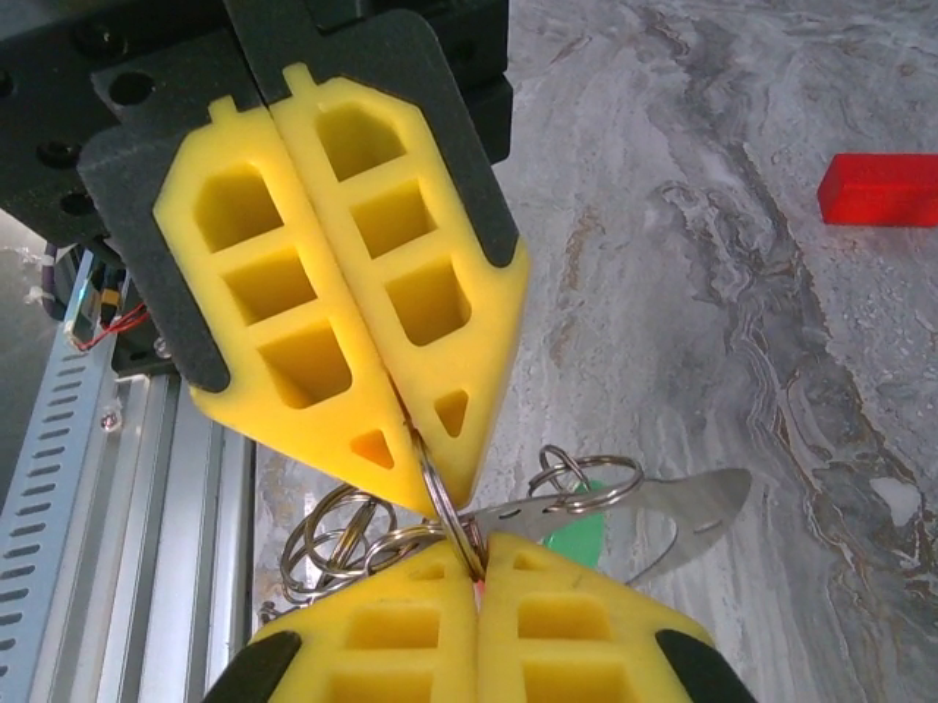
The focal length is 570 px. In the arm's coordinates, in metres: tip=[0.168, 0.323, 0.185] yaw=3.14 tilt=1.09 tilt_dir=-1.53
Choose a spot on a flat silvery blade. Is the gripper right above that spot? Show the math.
Flat silvery blade: at (667, 506)
Spot straight below the gripper: (477, 568)
Offset right in the image ≈ 0.073 m
Offset up in the image ≈ 0.069 m
Image right, in the arm's axes = (cos(yaw), sin(yaw)) = (cos(3.14), sin(3.14)) = (-1.000, 0.002)
Image up, in the arm's axes = (-sin(yaw), cos(yaw)) = (-0.002, -1.000)
Move = offset right × image right + offset up × image up = 0.073 × (-1.000, 0.002) + 0.069 × (-0.002, -1.000) = (-0.073, -0.069) m
Target = tip + move = (0.168, 0.323) + (-0.073, -0.069) = (0.095, 0.254) m
Length of the move = √((-0.073)² + (-0.069)²) = 0.100 m
Lined up (within 0.02 m)? 0.100 ≥ 0.02, so no
